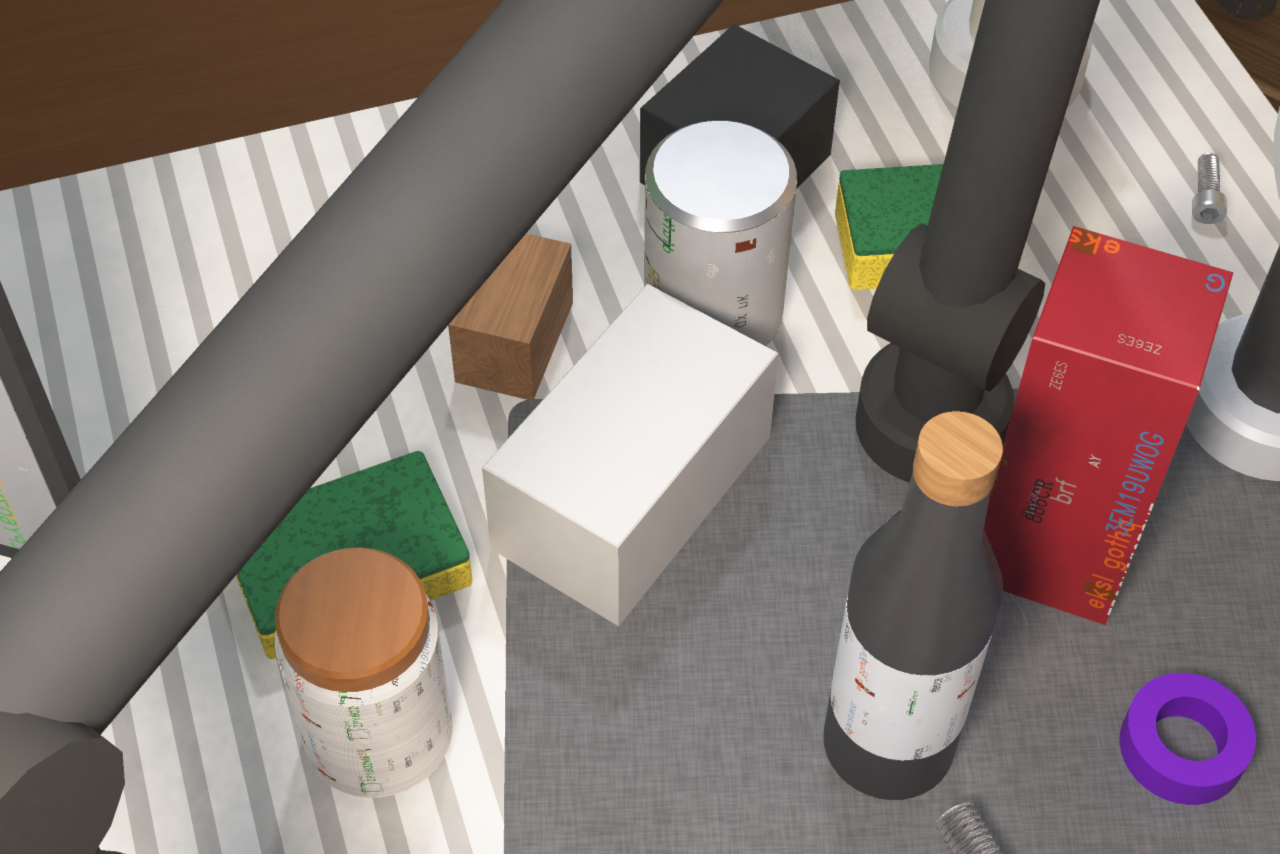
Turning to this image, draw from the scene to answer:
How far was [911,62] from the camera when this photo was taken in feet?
3.730

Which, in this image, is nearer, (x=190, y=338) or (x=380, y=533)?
(x=380, y=533)

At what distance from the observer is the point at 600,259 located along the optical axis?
104.5cm

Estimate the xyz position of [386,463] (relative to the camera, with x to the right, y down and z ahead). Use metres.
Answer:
(-0.123, 0.018, 0.930)

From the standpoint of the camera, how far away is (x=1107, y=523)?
2.789 feet

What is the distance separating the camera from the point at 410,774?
0.844m

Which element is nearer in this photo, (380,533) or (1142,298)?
(1142,298)

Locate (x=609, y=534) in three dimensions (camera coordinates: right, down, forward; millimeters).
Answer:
(-14, 48, 856)

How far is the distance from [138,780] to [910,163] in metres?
0.538

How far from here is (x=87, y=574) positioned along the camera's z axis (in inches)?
17.91

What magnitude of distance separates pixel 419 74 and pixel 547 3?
1.868 metres

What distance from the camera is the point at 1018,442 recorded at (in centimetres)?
83.0

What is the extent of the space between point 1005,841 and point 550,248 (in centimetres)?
37.1

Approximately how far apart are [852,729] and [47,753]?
450mm

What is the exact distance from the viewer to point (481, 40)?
0.497 meters

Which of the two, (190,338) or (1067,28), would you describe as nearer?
(1067,28)

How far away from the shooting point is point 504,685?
0.891 metres

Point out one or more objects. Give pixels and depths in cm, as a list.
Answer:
- block (514, 320): 95.8 cm
- can (721, 223): 91.5 cm
